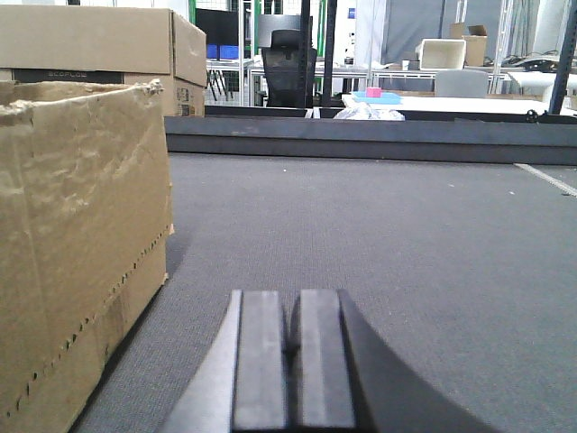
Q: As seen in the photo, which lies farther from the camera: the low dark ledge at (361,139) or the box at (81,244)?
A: low dark ledge
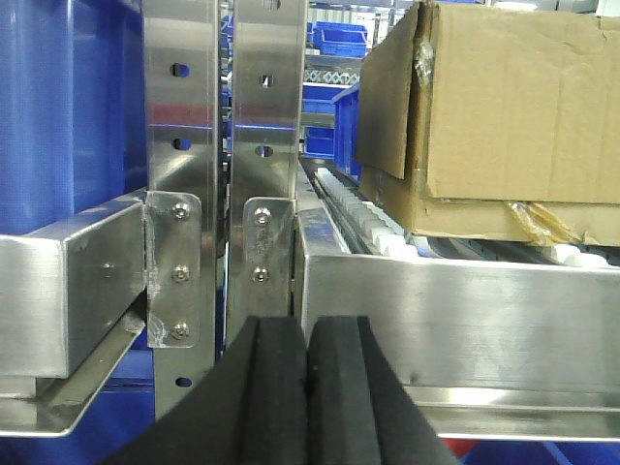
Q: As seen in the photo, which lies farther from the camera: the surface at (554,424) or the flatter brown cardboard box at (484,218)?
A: flatter brown cardboard box at (484,218)
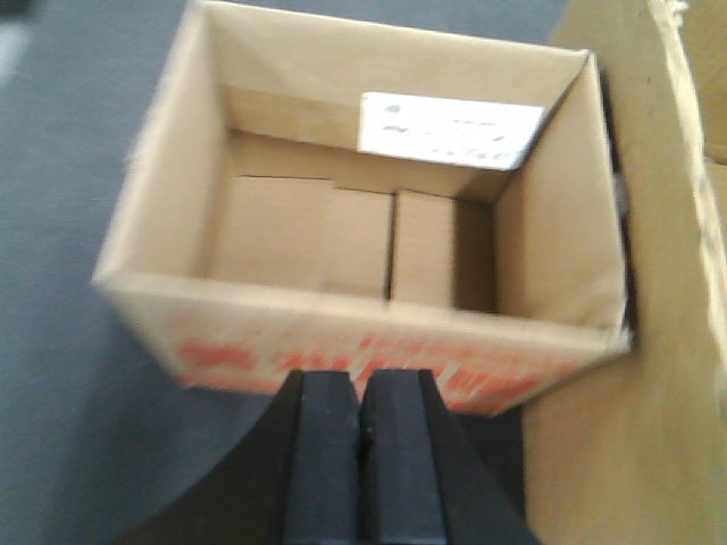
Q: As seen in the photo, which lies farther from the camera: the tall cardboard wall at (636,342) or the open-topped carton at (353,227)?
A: open-topped carton
